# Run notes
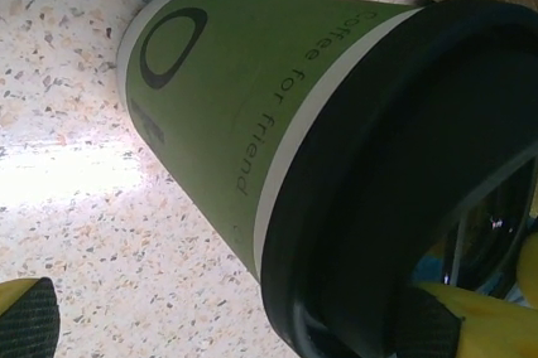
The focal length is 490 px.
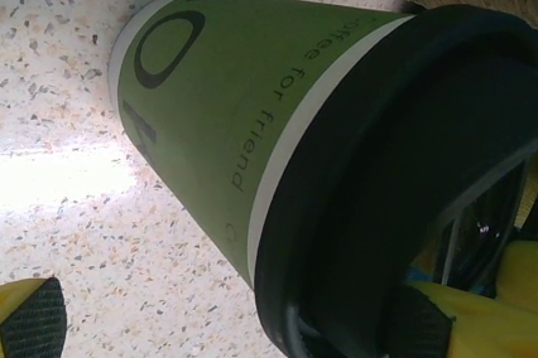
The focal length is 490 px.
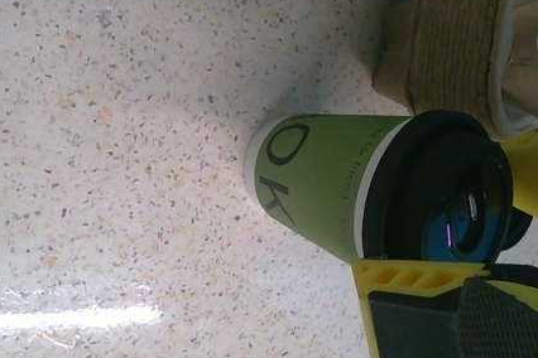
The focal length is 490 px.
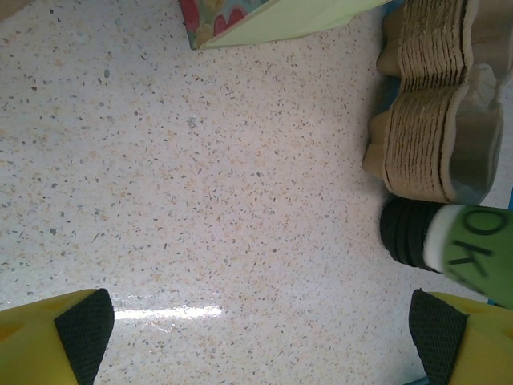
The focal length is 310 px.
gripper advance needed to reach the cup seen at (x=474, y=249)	145 millimeters
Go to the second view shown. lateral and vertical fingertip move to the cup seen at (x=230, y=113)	1 millimeter right, 27 millimeters up
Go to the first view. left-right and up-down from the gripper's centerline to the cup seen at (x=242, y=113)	4 millimeters right, 28 millimeters up
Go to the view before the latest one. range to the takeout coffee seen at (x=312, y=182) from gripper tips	143 millimeters
